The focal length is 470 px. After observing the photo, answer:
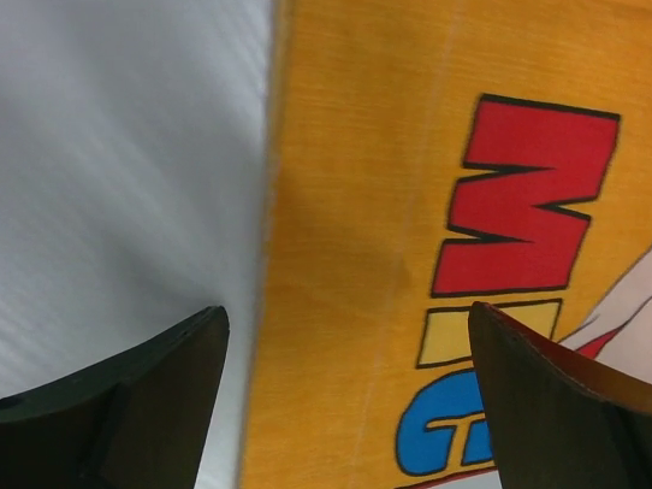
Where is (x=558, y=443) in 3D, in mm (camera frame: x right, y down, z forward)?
(41, 35, 81)

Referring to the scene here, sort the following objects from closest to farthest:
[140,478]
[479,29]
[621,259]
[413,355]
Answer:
[140,478] < [479,29] < [413,355] < [621,259]

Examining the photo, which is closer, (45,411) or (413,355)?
(45,411)

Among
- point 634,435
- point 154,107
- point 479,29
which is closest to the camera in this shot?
point 634,435

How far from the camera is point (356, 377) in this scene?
17.4 centimetres

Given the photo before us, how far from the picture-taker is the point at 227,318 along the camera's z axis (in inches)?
5.79

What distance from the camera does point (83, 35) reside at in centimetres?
10.7

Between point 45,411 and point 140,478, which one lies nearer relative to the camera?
point 45,411

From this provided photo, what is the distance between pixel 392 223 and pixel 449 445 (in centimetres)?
12.1

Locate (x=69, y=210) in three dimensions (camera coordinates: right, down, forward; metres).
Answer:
(-0.064, -0.008, 0.118)

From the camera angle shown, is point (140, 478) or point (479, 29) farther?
point (479, 29)

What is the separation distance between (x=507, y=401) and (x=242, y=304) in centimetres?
8.1

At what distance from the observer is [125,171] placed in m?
0.120

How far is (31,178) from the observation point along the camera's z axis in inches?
4.47

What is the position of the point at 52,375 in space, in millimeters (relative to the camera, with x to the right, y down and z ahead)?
(-77, 37, 133)

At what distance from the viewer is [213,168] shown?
0.419 ft

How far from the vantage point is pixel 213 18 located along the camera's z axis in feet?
0.376

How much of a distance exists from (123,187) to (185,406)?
2.24 inches

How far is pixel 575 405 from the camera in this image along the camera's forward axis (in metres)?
0.075

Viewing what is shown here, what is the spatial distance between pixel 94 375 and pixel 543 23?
0.160 m

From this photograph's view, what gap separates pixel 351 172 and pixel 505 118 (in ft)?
0.193

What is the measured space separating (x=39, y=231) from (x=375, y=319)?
4.17 inches

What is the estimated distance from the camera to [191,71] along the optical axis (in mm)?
117
